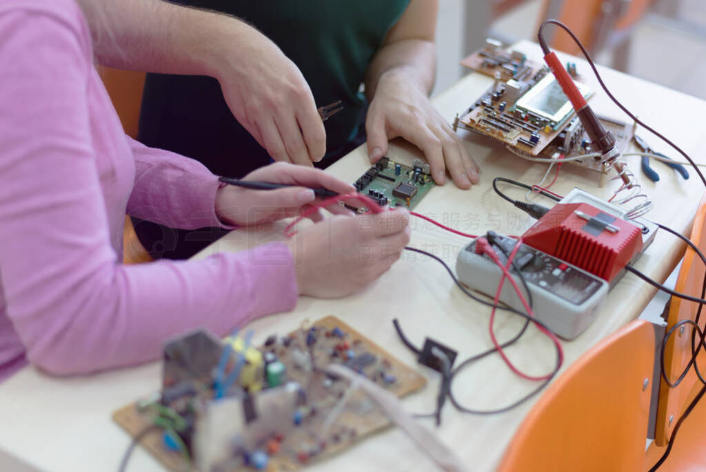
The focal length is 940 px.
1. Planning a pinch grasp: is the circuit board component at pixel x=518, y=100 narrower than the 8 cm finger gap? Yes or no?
No
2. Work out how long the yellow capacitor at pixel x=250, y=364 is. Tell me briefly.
Probably 4.7 cm.
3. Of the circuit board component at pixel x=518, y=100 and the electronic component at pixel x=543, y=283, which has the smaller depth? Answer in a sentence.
The electronic component is the nearer one.
